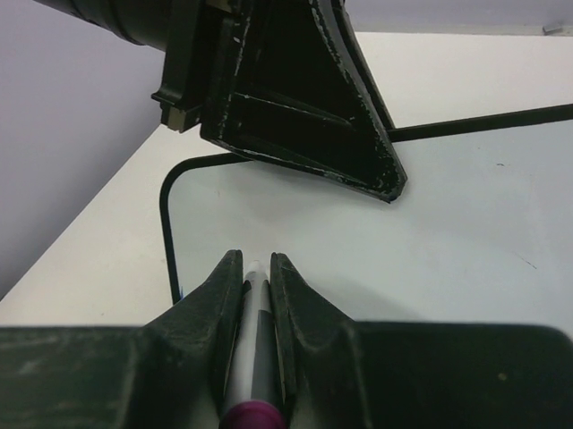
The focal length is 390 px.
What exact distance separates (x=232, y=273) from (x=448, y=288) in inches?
3.92

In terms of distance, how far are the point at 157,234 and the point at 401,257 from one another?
1.347 ft

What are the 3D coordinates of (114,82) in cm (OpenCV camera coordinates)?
(-29.2, -22.4, 63.9)

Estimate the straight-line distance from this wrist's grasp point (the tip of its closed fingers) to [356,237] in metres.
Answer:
0.054

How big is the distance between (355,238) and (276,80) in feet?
0.256

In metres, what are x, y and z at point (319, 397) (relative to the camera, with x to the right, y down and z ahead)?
(0.004, 0.023, 0.050)

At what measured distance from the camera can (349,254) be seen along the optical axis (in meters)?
0.182

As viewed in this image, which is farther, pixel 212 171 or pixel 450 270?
pixel 212 171

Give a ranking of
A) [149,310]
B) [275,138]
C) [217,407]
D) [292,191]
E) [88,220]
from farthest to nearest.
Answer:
[88,220] > [149,310] > [292,191] > [275,138] > [217,407]

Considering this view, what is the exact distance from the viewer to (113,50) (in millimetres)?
622

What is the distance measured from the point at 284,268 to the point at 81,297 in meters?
0.473

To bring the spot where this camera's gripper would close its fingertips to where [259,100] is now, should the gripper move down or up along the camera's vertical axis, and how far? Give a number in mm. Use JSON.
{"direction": "up", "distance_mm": 62}

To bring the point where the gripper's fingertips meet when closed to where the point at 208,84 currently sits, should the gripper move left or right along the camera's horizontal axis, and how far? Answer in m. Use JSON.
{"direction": "left", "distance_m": 0.019}

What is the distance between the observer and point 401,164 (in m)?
0.163

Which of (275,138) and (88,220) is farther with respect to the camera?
(88,220)

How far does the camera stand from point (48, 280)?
0.541 m

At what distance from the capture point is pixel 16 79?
52.9 cm

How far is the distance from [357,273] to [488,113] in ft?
1.127

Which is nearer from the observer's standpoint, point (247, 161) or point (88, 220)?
point (247, 161)

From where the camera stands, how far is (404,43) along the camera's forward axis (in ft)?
1.836

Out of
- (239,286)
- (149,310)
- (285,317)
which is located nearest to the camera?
(285,317)

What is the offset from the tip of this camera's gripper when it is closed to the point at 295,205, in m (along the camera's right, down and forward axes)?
(0.016, -0.023, 0.043)

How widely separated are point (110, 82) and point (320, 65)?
1.978ft

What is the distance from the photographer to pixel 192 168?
0.209m

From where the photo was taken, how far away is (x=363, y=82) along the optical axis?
162mm

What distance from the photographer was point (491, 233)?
159 millimetres

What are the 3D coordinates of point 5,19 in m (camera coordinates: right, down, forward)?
(-0.380, -0.265, 0.498)
